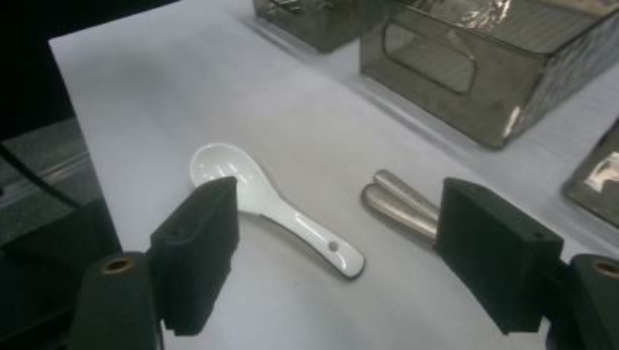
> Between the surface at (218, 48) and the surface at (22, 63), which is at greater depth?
The surface at (22, 63).
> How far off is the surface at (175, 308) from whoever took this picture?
6.8 cm.
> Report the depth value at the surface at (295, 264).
18.8 cm.
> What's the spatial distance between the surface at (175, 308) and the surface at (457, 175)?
20.3 cm.
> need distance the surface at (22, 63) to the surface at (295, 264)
107.9 cm.
